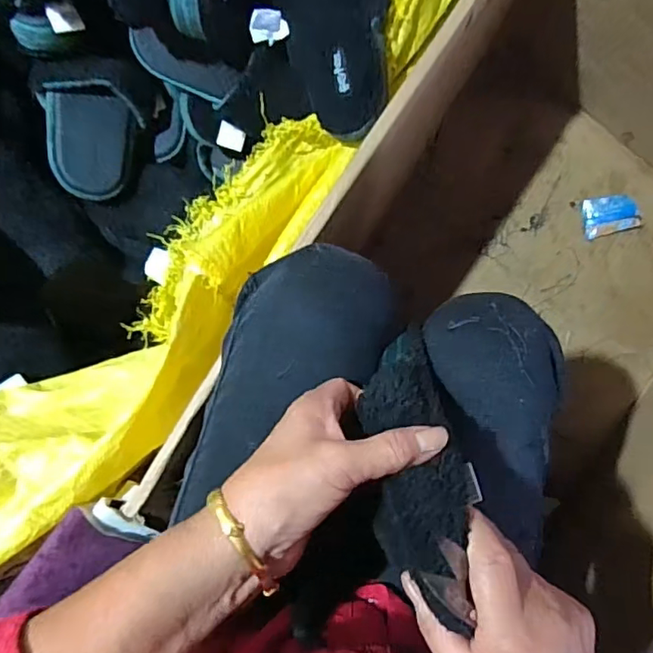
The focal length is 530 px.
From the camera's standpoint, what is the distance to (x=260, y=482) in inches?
9.73

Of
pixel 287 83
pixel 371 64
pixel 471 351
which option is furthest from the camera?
pixel 287 83

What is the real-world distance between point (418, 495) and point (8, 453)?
0.409m

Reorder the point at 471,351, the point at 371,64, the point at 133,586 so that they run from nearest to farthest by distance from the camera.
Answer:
the point at 133,586 < the point at 471,351 < the point at 371,64

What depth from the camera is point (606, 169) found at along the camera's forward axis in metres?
0.748

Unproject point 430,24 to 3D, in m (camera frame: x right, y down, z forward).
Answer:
(0.098, -0.266, 0.519)

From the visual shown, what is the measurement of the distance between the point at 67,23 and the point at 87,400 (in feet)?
1.137

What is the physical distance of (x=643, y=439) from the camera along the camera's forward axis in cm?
63.6

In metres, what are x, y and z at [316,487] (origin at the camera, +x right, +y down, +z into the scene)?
(-0.004, 0.077, 0.241)

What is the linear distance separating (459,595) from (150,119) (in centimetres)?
60.2

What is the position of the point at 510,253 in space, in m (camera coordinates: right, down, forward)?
(0.262, -0.095, 0.749)

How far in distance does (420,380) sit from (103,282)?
1.514ft

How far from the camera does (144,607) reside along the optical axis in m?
0.224

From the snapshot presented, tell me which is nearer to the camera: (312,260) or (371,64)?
(312,260)

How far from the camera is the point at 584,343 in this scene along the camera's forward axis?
2.411ft

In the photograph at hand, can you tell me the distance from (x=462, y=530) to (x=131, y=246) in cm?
53.6

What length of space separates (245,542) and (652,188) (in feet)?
2.538

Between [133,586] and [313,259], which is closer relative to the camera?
[133,586]

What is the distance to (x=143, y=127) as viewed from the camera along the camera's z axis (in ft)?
2.074

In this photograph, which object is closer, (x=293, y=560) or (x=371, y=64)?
(x=293, y=560)

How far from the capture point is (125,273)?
2.165 feet

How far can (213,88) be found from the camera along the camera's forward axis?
0.570 metres

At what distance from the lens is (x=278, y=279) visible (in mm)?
365
